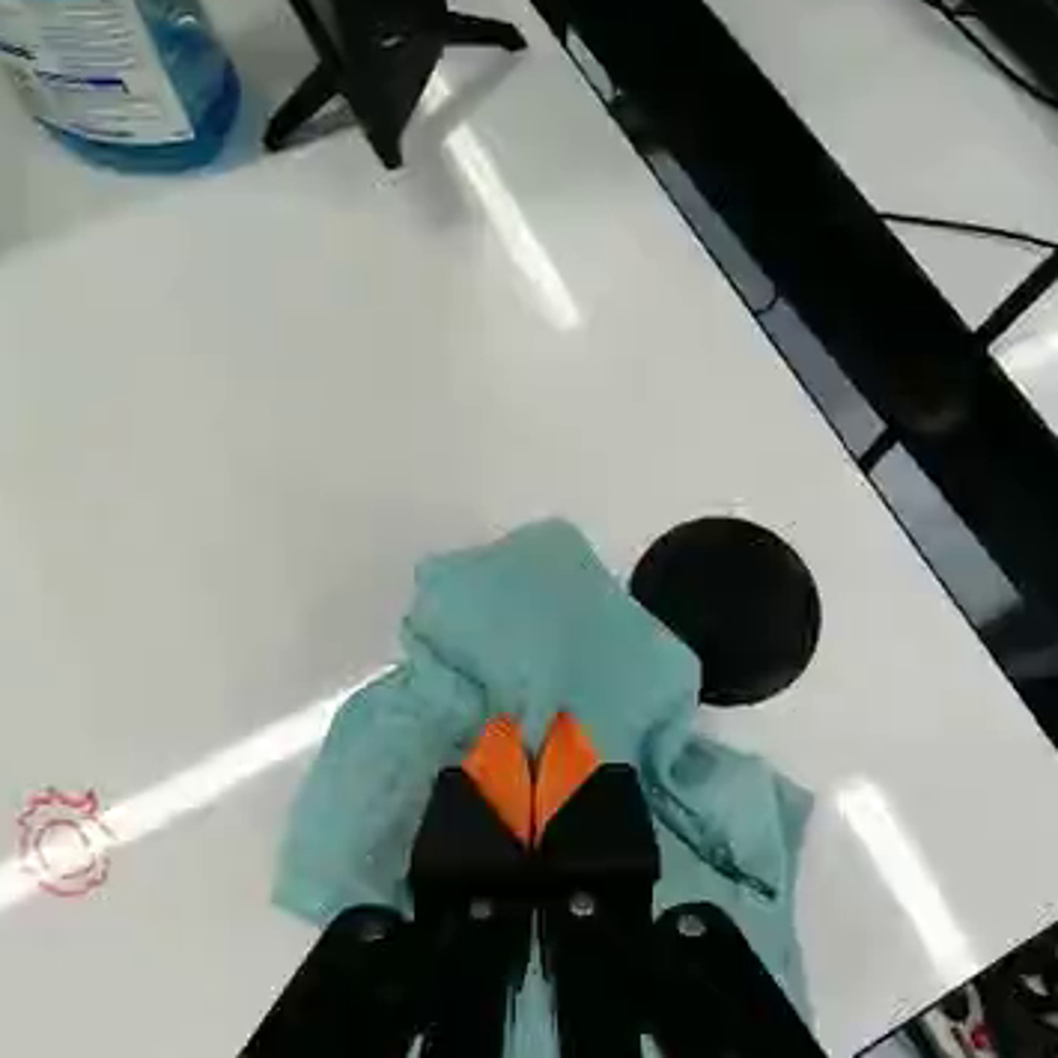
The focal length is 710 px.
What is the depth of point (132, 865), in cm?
30.8
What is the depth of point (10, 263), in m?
0.371
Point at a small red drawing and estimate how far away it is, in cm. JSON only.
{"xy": [67, 844], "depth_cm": 31.0}
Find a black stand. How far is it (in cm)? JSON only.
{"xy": [379, 10], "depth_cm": 28.8}
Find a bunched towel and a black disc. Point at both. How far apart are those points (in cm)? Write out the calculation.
Bunched towel: at (529, 621), depth ≈ 20.1 cm
Black disc: at (725, 615), depth ≈ 33.0 cm
Gap in the image plane ≈ 9.0 cm
Depth gap = 33.0 - 20.1 = 12.9 cm
Straight-line distance = √(gap in the image plane² + depth gap²) = √(9.0² + 12.9²) = 15.7 cm
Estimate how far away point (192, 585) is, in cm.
33.6
